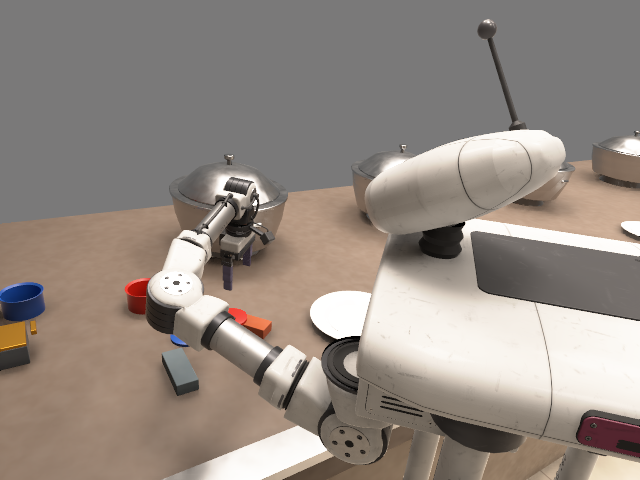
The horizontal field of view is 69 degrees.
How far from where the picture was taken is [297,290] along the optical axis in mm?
1505

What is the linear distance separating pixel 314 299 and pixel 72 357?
677 mm

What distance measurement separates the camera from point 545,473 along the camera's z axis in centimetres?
208.4

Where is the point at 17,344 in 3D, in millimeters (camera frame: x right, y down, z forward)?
(-690, 239, 1066)

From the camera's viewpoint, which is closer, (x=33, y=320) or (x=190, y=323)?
(x=190, y=323)

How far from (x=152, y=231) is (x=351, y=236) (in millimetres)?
798

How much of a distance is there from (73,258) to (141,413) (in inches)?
32.02

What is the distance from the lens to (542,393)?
1.300 ft

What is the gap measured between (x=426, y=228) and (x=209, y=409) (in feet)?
2.325

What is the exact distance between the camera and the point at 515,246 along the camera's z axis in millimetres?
622

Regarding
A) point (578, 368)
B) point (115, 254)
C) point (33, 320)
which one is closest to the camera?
point (578, 368)

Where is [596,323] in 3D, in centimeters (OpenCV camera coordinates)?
(27.5, 8.3, 46.4)

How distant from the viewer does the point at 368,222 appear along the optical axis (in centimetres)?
211.4

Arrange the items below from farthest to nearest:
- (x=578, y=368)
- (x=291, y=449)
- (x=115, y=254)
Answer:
(x=115, y=254)
(x=291, y=449)
(x=578, y=368)

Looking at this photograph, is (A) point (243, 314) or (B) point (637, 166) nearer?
(A) point (243, 314)

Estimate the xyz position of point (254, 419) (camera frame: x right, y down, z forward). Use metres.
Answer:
(-0.139, 0.382, 0.993)

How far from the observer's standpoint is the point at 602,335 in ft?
1.467

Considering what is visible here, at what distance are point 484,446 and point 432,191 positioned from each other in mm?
251

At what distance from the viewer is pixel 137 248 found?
169.0 centimetres

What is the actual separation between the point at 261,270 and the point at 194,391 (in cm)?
61.0

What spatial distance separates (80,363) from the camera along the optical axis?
43.67 inches

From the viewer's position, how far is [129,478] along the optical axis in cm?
84.2

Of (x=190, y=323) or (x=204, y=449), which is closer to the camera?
(x=190, y=323)
